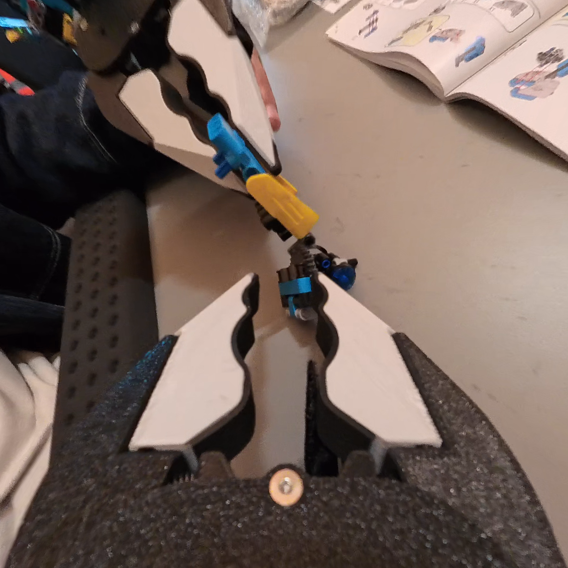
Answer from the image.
the depth at the blue beam near [231, 149]? 12.0 centimeters
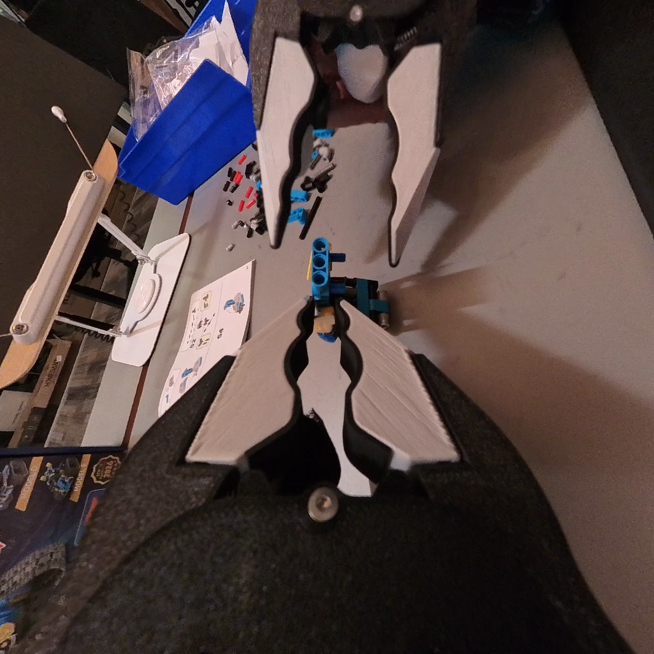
the depth at the grey table near [530, 247]? 15.5 centimeters
